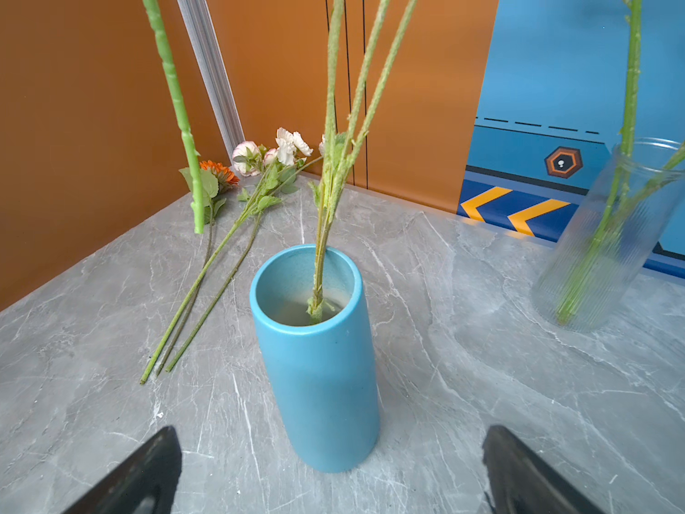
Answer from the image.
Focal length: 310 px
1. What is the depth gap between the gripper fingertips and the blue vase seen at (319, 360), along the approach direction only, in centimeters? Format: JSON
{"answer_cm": 7.8}
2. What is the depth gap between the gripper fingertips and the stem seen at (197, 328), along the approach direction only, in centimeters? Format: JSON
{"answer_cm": 30.6}
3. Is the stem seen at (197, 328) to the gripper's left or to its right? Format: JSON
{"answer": "left"}
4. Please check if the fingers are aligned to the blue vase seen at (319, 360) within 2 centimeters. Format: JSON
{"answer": false}
